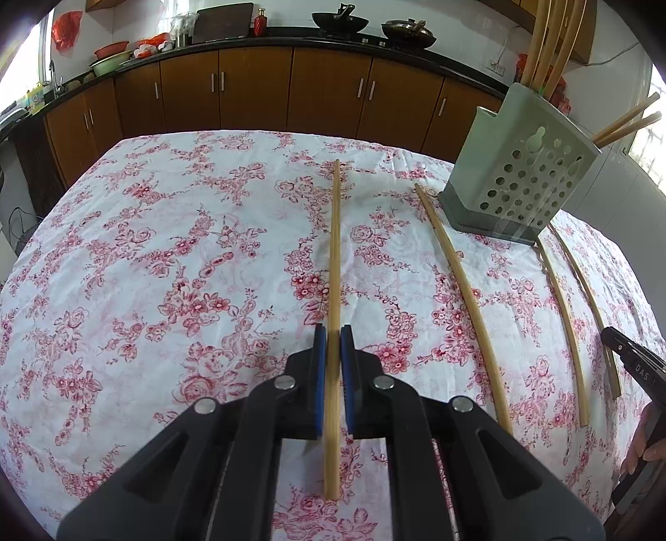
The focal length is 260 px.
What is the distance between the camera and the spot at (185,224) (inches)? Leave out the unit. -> 6.3
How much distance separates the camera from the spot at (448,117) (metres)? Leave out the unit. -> 1.054
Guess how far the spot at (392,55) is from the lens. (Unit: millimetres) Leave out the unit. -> 837
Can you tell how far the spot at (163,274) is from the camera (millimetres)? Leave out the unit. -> 132
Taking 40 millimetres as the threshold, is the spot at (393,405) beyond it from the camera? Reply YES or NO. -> YES.
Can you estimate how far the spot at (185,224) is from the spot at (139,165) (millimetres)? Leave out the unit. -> 146
